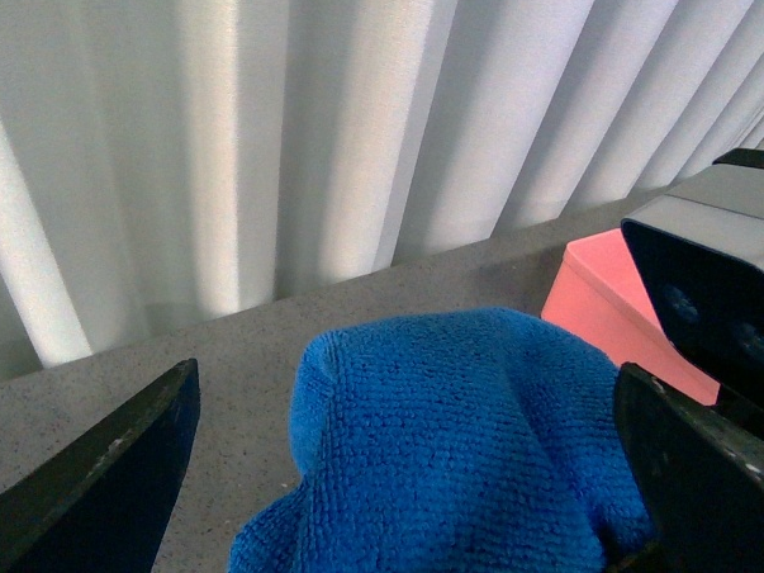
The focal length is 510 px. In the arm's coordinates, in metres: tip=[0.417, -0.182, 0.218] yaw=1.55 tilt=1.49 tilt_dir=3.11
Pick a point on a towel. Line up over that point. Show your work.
Towel: at (460, 446)
Going straight down, the gripper lands at: (399, 399)
Error right in the image ≈ 0.011 m
Error up in the image ≈ -0.011 m
Image right, in the arm's axes = (cos(yaw), sin(yaw)) = (cos(1.55), sin(1.55)) = (0.021, 1.000)
Image up, in the arm's axes = (-sin(yaw), cos(yaw)) = (-1.000, 0.021)
Move = error right · image right + error up · image up = 0.011 · (0.021, 1.000) + (-0.011) · (-1.000, 0.021) = (0.011, 0.011) m
Target = tip + move = (0.417, -0.182) + (0.011, 0.011) = (0.428, -0.171) m
Length of the move = √(0.011² + 0.011²) = 0.016 m
Lined up already (within 0.02 m)? 0.016 < 0.02, so yes
